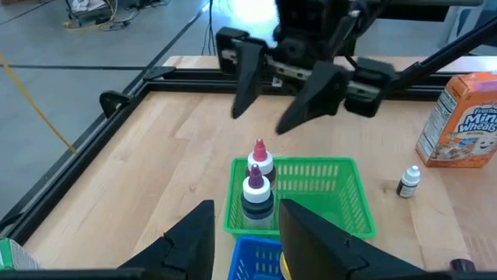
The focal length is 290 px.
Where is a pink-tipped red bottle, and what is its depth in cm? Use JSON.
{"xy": [260, 157], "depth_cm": 29.6}
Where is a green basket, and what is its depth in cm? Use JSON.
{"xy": [317, 181], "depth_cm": 37.0}
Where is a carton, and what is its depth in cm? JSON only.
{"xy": [458, 141], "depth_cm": 35.8}
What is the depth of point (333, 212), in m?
0.357
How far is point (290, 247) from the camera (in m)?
0.092
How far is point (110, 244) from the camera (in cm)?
36.9
